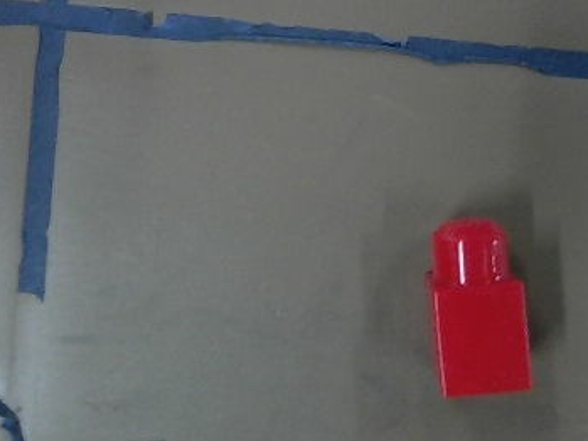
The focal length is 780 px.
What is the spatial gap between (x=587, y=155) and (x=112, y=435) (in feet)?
0.680

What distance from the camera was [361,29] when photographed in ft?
0.929

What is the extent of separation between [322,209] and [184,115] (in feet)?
0.203

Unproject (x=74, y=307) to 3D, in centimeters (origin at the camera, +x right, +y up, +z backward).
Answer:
(-8.2, -3.2, -30.3)

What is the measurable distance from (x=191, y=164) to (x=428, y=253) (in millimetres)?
94

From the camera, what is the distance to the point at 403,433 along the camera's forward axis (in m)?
0.300

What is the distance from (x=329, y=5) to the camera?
0.283m

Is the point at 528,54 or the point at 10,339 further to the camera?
the point at 10,339

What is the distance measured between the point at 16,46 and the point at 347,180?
132 mm

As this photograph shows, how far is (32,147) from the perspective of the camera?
296mm

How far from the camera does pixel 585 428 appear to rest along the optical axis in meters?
0.296

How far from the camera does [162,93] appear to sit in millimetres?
291

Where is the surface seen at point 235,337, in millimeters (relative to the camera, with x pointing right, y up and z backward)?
(-22, -44, -300)

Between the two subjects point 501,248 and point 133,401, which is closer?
point 501,248

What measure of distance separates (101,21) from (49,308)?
10.9cm

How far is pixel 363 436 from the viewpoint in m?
0.301

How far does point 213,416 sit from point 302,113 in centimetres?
12.0

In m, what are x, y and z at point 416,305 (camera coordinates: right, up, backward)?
(0.046, -0.032, -0.294)

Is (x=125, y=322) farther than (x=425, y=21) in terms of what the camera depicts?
Yes

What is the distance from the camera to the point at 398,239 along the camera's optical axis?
11.48 inches

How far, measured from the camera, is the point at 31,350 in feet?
1.003
